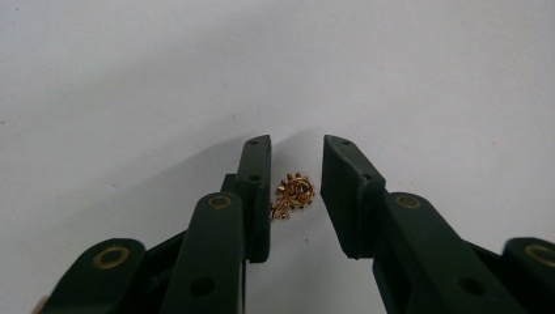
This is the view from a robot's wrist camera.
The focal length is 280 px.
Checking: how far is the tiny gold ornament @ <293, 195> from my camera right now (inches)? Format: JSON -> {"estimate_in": 4.6}
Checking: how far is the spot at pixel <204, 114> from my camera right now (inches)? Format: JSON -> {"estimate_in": 4.5}
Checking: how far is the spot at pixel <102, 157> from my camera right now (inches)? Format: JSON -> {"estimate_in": 4.1}
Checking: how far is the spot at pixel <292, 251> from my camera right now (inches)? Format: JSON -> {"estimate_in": 4.5}
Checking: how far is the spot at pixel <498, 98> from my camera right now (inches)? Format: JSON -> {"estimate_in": 5.6}
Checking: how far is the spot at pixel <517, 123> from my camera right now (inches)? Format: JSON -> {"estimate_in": 5.6}
